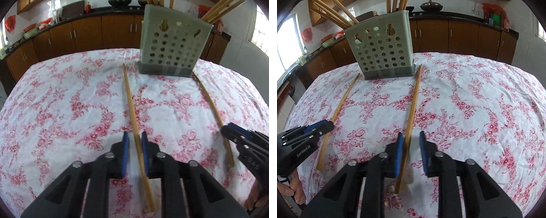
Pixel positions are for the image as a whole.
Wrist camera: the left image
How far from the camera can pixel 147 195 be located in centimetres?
8.6

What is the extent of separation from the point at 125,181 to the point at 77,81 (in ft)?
0.63

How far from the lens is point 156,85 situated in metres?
0.19

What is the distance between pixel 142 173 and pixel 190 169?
2.37 inches

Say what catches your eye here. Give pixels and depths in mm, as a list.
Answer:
- grey perforated utensil holder (173,46): 164 mm
- table (57,109): 146 mm

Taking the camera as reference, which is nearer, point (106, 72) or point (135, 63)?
point (106, 72)

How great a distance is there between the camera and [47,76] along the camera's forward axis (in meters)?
0.20

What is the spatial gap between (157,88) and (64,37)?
1.48 metres

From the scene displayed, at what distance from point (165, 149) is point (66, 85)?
21.1 cm

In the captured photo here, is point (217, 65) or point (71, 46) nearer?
point (217, 65)

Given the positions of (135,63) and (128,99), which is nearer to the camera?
(128,99)

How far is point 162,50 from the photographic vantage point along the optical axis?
0.566ft

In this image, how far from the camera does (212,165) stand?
104 millimetres

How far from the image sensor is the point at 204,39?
5.63 inches

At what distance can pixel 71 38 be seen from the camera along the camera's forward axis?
95.6cm

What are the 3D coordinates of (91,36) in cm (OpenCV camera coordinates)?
(-52.1, -88.6, 100.0)

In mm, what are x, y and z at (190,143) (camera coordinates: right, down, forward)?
(77, 47, 127)

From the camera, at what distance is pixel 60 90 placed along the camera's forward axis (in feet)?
0.56
